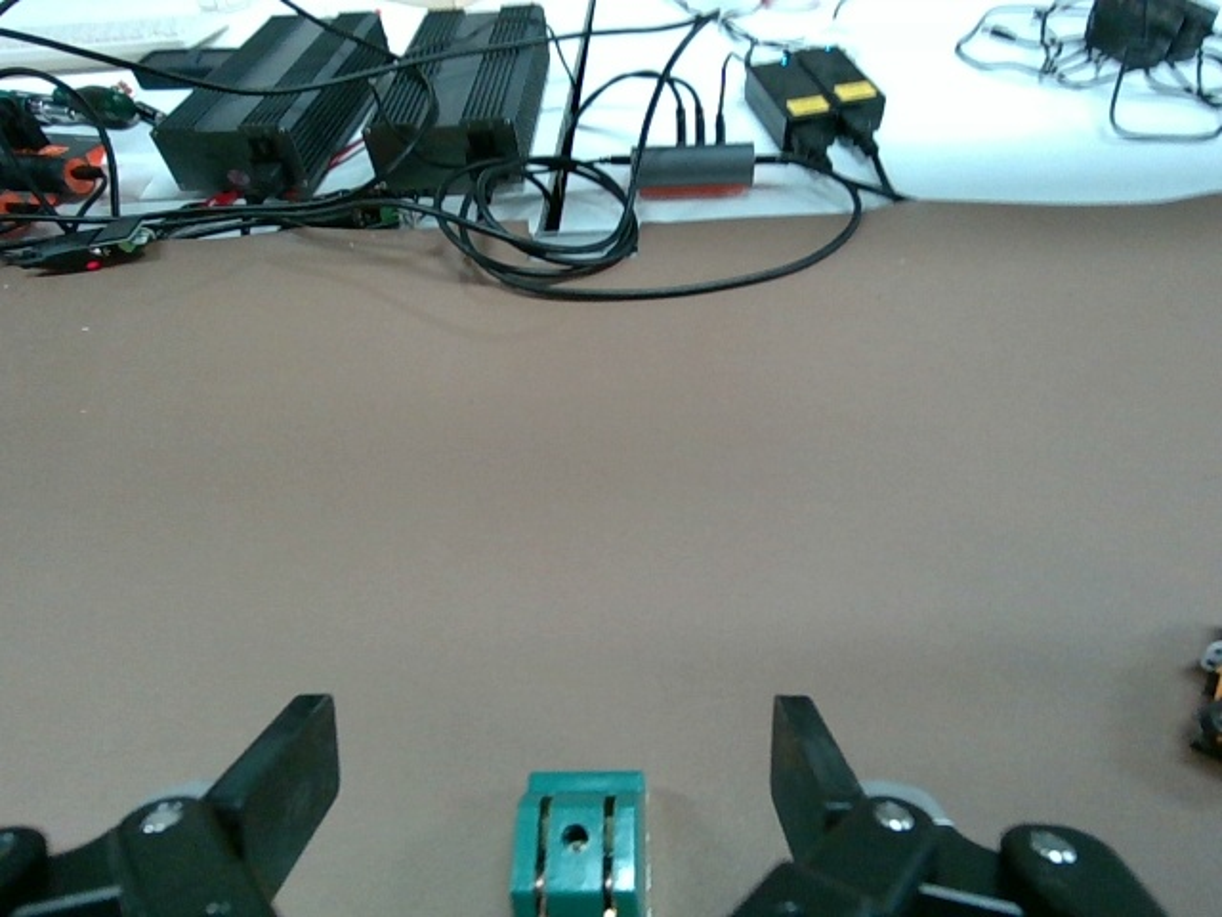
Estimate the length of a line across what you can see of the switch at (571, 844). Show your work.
Physical size ≈ 4.2 cm
Edges: (514, 844), (644, 844)
Size in pixels = 644 - 514 = 130 px
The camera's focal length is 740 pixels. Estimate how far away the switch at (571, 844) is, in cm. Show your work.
Depth = focal length × physical size / size in pixels = 740 × 4.2 / 130 = 23.9 cm
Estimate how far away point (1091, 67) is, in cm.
66.1
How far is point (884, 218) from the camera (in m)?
0.52
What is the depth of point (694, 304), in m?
0.48
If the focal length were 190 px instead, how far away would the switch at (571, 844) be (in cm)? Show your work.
Depth = focal length × physical size / size in pixels = 190 × 4.2 / 130 = 6.1 cm
